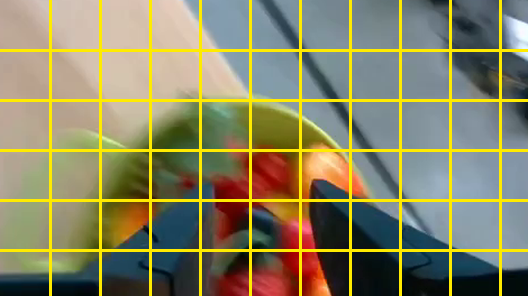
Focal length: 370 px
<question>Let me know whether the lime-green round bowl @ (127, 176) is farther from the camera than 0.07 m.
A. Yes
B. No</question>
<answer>A</answer>
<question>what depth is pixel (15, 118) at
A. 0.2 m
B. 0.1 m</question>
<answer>A</answer>
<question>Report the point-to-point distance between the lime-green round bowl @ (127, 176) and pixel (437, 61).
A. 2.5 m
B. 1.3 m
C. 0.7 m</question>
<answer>A</answer>
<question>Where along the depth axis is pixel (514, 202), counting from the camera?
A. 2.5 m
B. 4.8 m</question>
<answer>A</answer>
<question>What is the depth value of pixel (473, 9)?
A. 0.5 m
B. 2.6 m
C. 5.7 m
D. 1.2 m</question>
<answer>B</answer>
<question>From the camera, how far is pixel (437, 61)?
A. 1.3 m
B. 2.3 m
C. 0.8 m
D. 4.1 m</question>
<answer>B</answer>
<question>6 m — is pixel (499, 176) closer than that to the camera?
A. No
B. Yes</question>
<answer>B</answer>
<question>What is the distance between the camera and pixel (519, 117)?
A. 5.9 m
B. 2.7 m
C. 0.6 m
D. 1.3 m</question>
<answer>B</answer>
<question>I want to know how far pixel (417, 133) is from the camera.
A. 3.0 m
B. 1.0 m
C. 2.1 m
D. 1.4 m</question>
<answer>C</answer>
